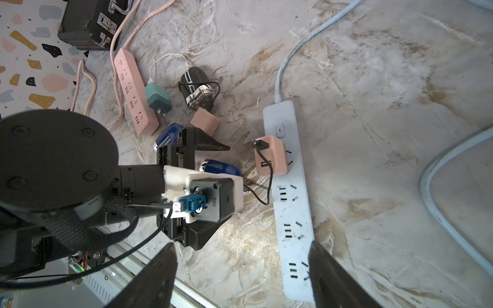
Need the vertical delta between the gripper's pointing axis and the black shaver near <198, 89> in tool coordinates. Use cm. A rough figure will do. Up: 5 centimetres
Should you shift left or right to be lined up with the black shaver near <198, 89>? Left
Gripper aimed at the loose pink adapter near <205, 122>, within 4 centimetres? No
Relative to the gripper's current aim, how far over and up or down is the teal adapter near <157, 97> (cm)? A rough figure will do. Left: 17 centimetres, up: 3 centimetres
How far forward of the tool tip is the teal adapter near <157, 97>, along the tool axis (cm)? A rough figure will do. 28 centimetres
